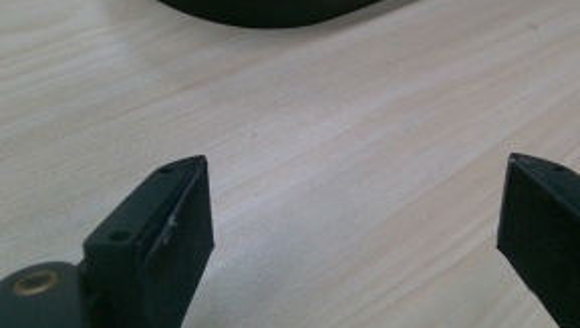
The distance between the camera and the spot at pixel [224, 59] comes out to eighteen centimetres.
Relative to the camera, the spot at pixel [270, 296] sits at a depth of fourteen centimetres.
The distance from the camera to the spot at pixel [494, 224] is seventeen centimetres.
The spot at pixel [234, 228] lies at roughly fifteen centimetres from the camera.
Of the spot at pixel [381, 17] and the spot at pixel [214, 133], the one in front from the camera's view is the spot at pixel [214, 133].
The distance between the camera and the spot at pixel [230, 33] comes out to nineteen centimetres.
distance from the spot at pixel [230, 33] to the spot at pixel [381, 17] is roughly eight centimetres
